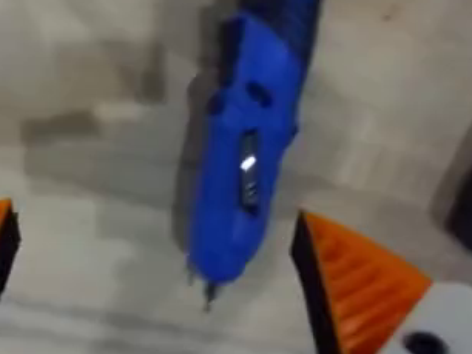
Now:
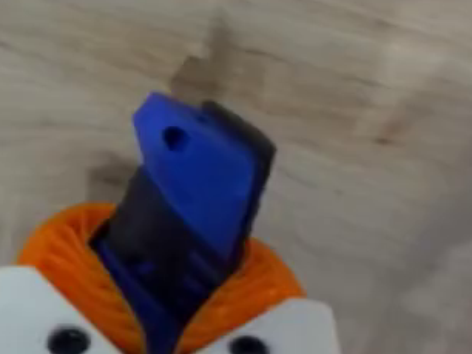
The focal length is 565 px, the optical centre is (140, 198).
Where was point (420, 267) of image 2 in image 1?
[404, 110]
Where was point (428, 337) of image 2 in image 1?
[406, 164]
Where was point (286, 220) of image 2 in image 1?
[322, 73]
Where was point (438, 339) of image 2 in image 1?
[413, 165]
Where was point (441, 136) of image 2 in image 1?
[421, 17]
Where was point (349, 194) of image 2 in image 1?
[363, 55]
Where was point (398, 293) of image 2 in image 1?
[390, 130]
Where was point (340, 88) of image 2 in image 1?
out of view
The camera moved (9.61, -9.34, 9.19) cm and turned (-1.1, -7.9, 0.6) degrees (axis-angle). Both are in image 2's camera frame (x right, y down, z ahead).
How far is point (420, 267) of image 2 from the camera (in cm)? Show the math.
Same point in image 1: (404, 110)
Lens distortion: small
Without the rotation = (404, 110) rotated by (1.1, 7.9, -0.6) degrees = (506, 88)
Disparity in y = 88 - 267 = -179 px
Pixels from centre = 88 - 198 = -110 px
Depth = (focal length * move down - pixels from centre * move ahead) / disparity = (565 * (-9.34) - (-110) * 9.19) / (-179) = (-5277.1 - (-1010.9)) / (-179) = -4266.2 / (-179) = 23.8 cm
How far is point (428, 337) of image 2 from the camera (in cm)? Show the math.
Same point in image 1: (406, 164)
Lens distortion: small
Without the rotation = (406, 164) rotated by (1.1, 7.9, -0.6) degrees = (508, 146)
Disparity in y = 146 - 337 = -191 px
Pixels from centre = 146 - 198 = -52 px
Depth = (focal length * move down - pixels from centre * move ahead) / disparity = (565 * (-9.34) - (-52) * 9.19) / (-191) = (-5277.1 - (-477.88)) / (-191) = -4799.22 / (-191) = 25.1 cm
